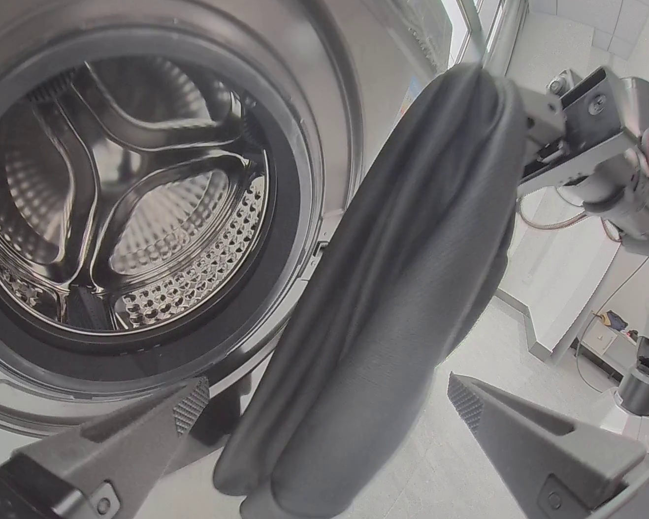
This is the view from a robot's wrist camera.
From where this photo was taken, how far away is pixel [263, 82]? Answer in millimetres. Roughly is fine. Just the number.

157

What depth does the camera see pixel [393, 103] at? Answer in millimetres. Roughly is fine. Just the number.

264

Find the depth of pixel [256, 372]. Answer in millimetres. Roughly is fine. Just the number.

360

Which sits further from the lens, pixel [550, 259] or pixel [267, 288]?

pixel [550, 259]

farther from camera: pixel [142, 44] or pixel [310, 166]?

pixel [310, 166]

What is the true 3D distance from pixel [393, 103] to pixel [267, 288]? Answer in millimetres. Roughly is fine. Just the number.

268

